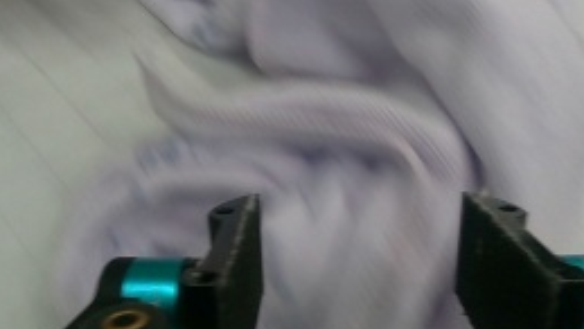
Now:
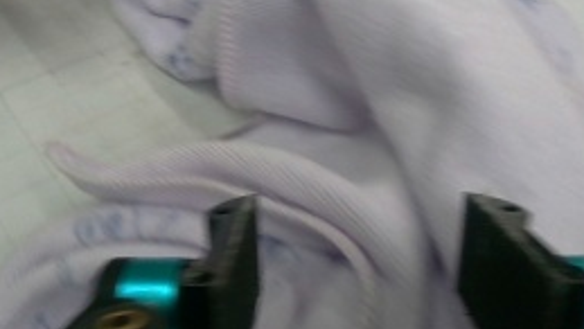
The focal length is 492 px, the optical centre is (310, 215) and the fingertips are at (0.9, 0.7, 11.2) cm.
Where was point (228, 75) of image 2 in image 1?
[259, 33]
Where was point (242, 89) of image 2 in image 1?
[271, 47]
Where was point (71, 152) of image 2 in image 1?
[113, 115]
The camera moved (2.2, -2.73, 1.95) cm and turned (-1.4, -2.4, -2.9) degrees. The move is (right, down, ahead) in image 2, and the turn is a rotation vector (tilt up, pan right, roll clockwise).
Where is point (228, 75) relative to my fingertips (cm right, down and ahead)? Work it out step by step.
Same point in image 1: (259, 33)
Lens distortion: small
Without the rotation = (259, 33) rotated by (1.4, 2.4, 2.9) degrees = (289, 18)
Shift in x = 289 - 228 = 61 px
Pixels from centre = 289 - 310 = -21 px
Depth = (focal length * move right - pixels from centre * move ahead) / shift = (492 * 2.2 - (-21) * 1.95) / 61 = (1082.4 - (-40.95)) / 61 = 1123.35 / 61 = 18.4 cm
Right of the camera = (x - centre x) * depth / focal length = (228 - 310) * 18.4 / 492 = -3.1 cm
Down from the camera = (y - centre y) * depth / focal length = (75 - 215) * 18.4 / 492 = -5.2 cm
From the fingertips = (right, down, depth) - fingertips = (-3.1, -5.2, 18.4) - (0.9, 0.7, 11.2) = (-4.0, -5.9, 7.2) cm
Would the fingertips close on that exact spot? no
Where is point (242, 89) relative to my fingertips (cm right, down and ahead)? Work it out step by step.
Same point in image 1: (271, 47)
Lens distortion: small
Without the rotation = (271, 47) rotated by (1.4, 2.4, 2.9) degrees = (300, 33)
Shift in x = 300 - 242 = 58 px
Pixels from centre = 300 - 310 = -10 px
Depth = (focal length * move right - pixels from centre * move ahead) / shift = (492 * 2.2 - (-10) * 1.95) / 58 = (1082.4 - (-19.5)) / 58 = 1101.9 / 58 = 19.0 cm
Right of the camera = (x - centre x) * depth / focal length = (242 - 310) * 19.0 / 492 = -2.6 cm
Down from the camera = (y - centre y) * depth / focal length = (89 - 215) * 19.0 / 492 = -4.9 cm
From the fingertips = (right, down, depth) - fingertips = (-2.6, -4.9, 19.0) - (0.9, 0.7, 11.2) = (-3.5, -5.6, 7.8) cm
Would the fingertips close on that exact spot? no
